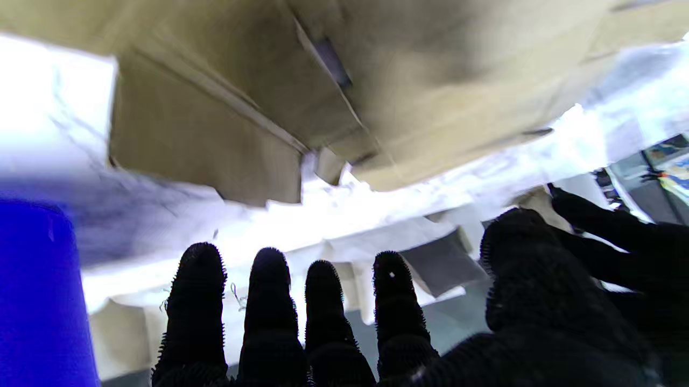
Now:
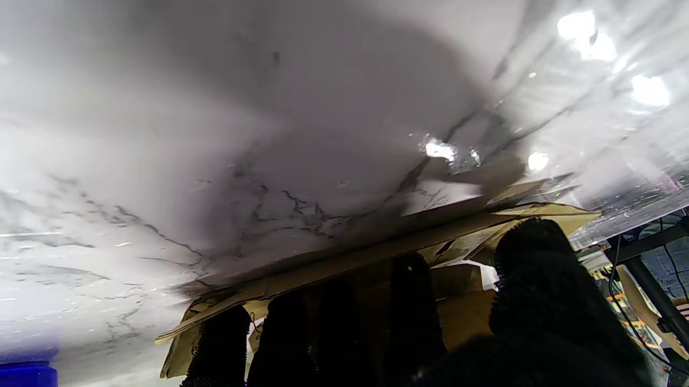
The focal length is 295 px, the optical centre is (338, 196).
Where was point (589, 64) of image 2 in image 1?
out of view
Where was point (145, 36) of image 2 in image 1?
out of view
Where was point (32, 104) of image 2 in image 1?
out of view
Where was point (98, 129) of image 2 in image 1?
out of view
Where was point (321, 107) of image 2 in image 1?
out of view
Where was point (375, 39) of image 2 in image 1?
out of view
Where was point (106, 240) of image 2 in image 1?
out of view
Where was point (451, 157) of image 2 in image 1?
out of view
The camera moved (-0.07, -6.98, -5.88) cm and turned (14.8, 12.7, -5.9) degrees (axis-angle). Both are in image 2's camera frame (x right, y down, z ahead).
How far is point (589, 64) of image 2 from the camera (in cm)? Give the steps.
Match in image 1: out of view, so can't triangulate
Estimated depth: about 6.6 cm
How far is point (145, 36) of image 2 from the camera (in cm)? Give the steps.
Match in image 1: out of view, so can't triangulate
Estimated depth: about 3.5 cm
